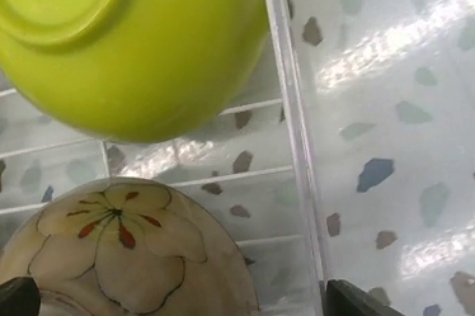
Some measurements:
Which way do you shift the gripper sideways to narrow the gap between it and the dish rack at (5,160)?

left

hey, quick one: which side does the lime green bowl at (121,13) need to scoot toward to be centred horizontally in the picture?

right

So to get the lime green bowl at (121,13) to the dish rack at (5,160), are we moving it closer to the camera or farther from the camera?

farther

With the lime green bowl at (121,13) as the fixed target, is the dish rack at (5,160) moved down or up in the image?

up

